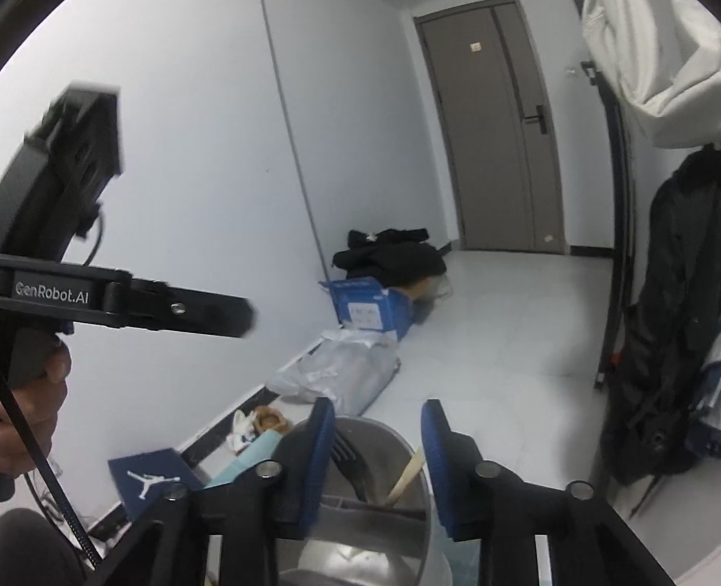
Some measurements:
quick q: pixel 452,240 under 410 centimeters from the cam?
Yep
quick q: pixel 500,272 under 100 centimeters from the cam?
Nope
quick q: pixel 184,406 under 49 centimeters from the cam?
Nope
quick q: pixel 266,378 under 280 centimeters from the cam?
Yep
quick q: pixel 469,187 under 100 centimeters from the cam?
Nope
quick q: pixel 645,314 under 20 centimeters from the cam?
Nope
